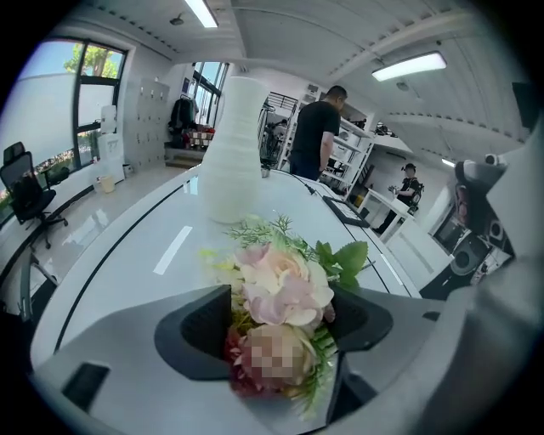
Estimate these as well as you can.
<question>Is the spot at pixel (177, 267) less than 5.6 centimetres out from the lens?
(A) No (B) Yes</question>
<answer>A</answer>
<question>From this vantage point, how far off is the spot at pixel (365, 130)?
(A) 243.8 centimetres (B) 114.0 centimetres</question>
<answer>A</answer>
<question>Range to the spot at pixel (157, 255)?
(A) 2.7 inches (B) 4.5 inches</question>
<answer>B</answer>
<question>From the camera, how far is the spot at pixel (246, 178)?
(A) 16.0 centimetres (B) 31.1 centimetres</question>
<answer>A</answer>
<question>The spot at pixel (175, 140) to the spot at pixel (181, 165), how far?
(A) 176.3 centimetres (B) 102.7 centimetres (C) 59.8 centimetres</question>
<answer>B</answer>
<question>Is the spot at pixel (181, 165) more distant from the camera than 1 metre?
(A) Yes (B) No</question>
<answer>A</answer>
